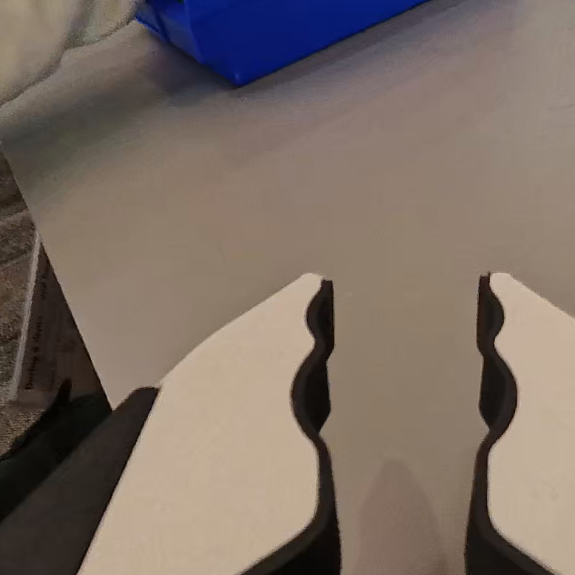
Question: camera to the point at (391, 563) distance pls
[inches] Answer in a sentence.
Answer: In this image, the depth of the point at (391, 563) is roughly 6.7 in.

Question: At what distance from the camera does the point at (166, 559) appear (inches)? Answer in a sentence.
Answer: The distance between the camera and the point at (166, 559) comes out to 2.7 in.

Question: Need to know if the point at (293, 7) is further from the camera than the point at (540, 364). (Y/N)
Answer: Y

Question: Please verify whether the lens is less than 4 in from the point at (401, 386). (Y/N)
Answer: N

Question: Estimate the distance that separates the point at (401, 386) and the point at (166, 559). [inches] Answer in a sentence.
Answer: distance from the point at (401, 386) to the point at (166, 559) is roughly 6.2 in

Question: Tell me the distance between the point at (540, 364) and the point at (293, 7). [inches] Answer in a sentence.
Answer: Taking depth into account, the point at (540, 364) and the point at (293, 7) are 15.0 in apart.

